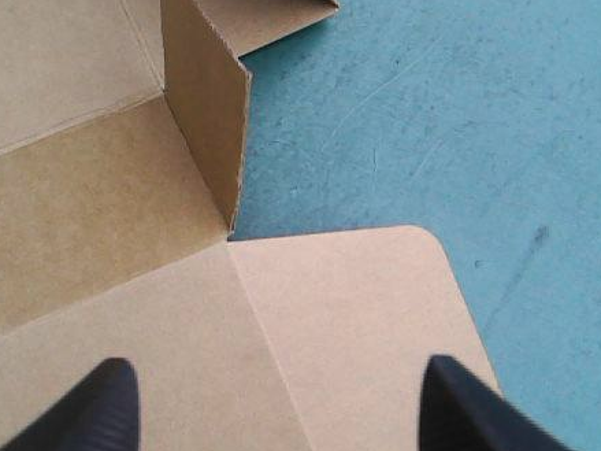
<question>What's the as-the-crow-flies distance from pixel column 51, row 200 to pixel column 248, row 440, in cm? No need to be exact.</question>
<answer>15 centimetres or so.</answer>
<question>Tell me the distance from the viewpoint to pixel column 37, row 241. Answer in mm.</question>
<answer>322 millimetres from the camera.</answer>
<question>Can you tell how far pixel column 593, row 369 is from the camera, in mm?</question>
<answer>Estimated at 357 millimetres.</answer>
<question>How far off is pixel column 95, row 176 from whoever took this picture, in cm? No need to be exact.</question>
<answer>It's 33 centimetres away.</answer>
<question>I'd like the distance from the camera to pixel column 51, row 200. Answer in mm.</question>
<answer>Depth: 329 millimetres.</answer>
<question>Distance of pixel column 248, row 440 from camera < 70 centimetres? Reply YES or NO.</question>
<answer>YES.</answer>
